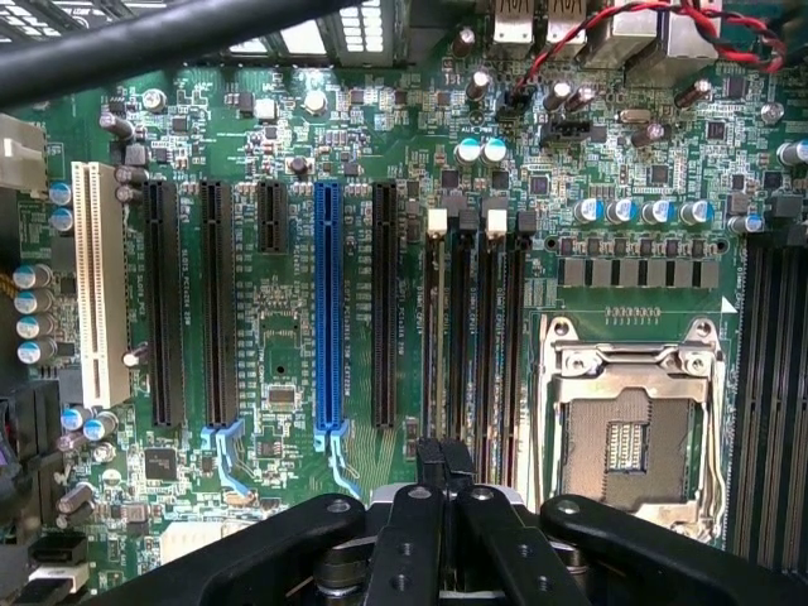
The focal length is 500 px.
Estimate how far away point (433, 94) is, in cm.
18.2
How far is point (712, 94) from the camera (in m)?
0.185
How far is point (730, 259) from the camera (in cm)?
19.1
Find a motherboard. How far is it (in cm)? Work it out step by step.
Pixel: (296, 272)
Edges: (24, 324), (746, 271)
Size in pixels = √((746 − 24)² + (324 − 271)²) = 724 px
Real size ≈ 27.1 cm
Distance from the camera = focal length × real size ÷ size in pixels = 500 × 27.1 ÷ 724 = 18.7 cm
